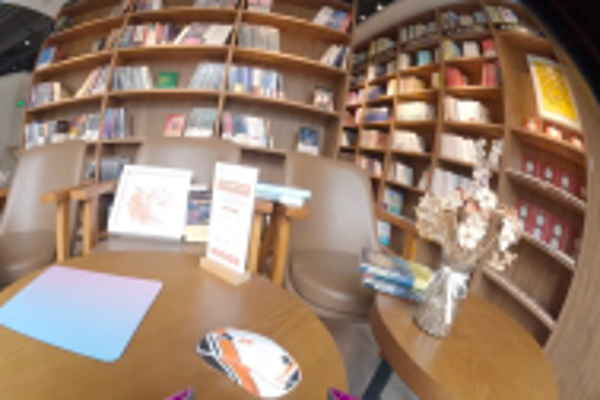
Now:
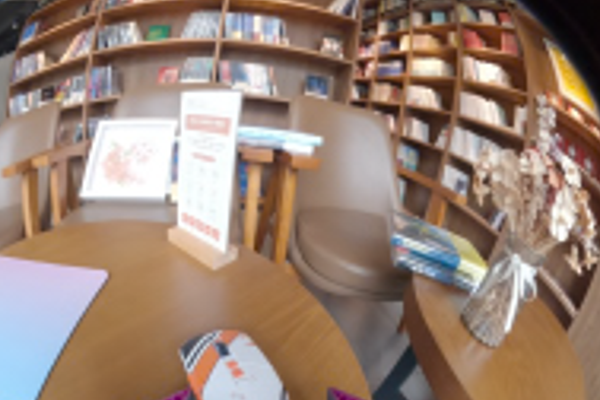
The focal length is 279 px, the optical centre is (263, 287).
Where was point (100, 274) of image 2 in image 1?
[156, 284]
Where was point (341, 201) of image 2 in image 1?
[327, 244]
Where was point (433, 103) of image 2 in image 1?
[416, 147]
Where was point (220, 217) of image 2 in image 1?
[240, 250]
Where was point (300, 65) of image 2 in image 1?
[293, 117]
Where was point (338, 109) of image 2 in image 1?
[325, 164]
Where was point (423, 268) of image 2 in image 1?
[385, 287]
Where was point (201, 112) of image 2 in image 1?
[230, 179]
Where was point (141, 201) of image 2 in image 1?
[161, 239]
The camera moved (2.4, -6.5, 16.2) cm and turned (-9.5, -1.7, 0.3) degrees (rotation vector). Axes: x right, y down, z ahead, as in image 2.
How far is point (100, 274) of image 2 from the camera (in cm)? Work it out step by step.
Same point in image 1: (156, 284)
Lens distortion: too large to triangulate
Estimated depth ~ 29.5 cm
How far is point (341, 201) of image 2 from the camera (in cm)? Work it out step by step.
Same point in image 1: (327, 244)
Lens distortion: small
Corrected for the turn = (327, 244) rotated by (9.5, 1.7, -0.3) degrees = (338, 194)
Parallax in y = 194 - 201 = -7 px, too small to triangulate
Estimated depth ~ 92.7 cm
